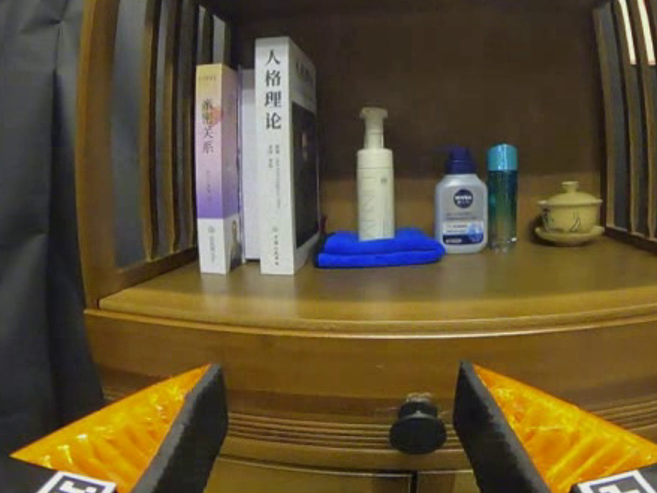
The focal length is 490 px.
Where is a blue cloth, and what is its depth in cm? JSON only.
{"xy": [395, 250], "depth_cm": 50.0}
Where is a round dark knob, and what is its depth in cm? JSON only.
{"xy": [416, 433], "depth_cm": 27.3}
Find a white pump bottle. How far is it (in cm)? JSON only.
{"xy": [376, 161], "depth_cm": 56.6}
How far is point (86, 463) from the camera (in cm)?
7.7
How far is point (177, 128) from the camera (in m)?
0.510
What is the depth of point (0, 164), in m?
0.741
